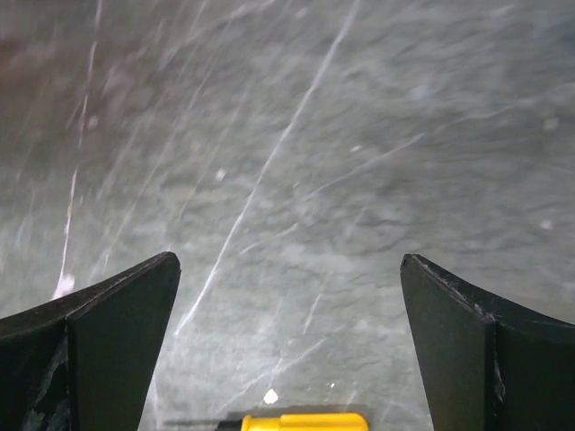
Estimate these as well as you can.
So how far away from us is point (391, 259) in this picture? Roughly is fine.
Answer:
0.26 m
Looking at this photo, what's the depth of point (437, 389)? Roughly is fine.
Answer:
0.11 m
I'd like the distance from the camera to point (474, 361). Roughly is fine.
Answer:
0.08 m
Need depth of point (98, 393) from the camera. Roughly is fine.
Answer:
0.10 m
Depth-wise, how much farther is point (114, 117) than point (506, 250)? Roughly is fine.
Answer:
0.05 m
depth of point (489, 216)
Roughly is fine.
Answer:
0.25 m
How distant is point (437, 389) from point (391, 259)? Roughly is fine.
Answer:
0.16 m
